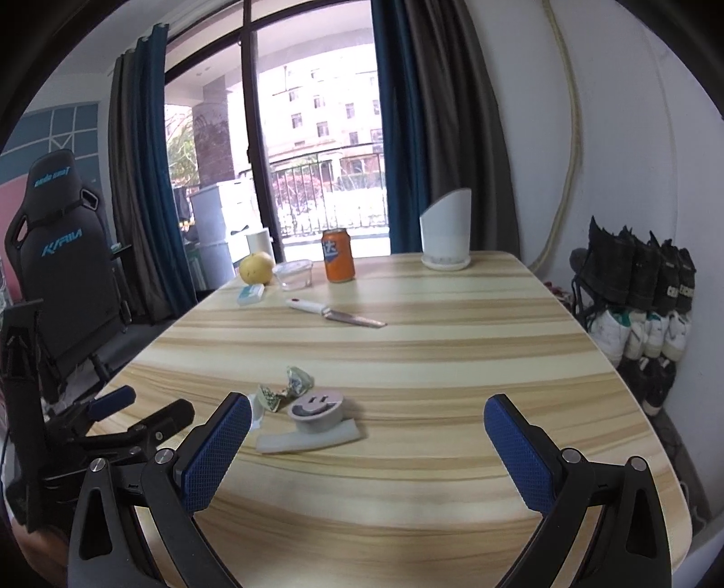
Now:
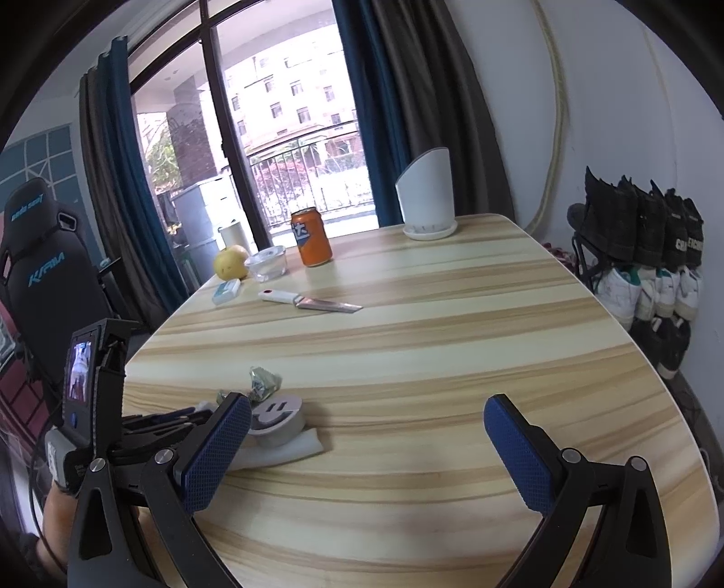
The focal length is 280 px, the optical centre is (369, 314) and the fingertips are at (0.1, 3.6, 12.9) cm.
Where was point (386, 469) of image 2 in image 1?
[404, 456]
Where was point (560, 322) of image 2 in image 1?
[556, 351]
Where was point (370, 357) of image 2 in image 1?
[394, 366]
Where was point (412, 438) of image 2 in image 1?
[430, 432]
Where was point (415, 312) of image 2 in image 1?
[431, 333]
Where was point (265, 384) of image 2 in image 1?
[302, 381]
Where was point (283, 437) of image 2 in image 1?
[325, 425]
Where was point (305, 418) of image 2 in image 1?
[343, 411]
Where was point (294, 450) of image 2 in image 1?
[335, 436]
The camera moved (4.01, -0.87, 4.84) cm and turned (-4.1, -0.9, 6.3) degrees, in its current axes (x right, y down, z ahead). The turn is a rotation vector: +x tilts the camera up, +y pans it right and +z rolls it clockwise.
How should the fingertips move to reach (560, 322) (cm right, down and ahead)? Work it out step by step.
Same point in image 1: (556, 351)
Lens distortion: too large to triangulate
Estimated depth ~ 24.9 cm
Right of the camera ~ 20.6 cm
Down from the camera ~ 0.9 cm
From the fingertips = (right, down, depth) - fingertips = (20.6, 0.9, 24.9) - (0.1, 3.6, 12.9) = (20.5, -2.7, 12.0) cm
Between the fingers? no
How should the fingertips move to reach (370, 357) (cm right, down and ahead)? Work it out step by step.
Same point in image 1: (394, 366)
Lens distortion: small
Without the rotation = (394, 366) rotated by (4.1, 0.9, -6.3) degrees = (403, 342)
Shift in x = 403 - 370 = 33 px
Pixels from centre = 403 - 369 = 34 px
Depth = (focal length * move right - pixels from centre * move ahead) / shift = (280 * 4.01 - 34 * 4.84) / 33 = (1122.8 - 164.56) / 33 = 958.24 / 33 = 29.0 cm
Right of the camera = (x - centre x) * depth / focal length = (370 - 369) * 29.0 / 280 = 0.1 cm
Down from the camera = (y - centre y) * depth / focal length = (357 - 314) * 29.0 / 280 = 4.5 cm
From the fingertips = (right, down, depth) - fingertips = (0.1, 4.5, 29.0) - (0.1, 3.6, 12.9) = (0.0, 0.9, 16.1) cm
Between the fingers? no
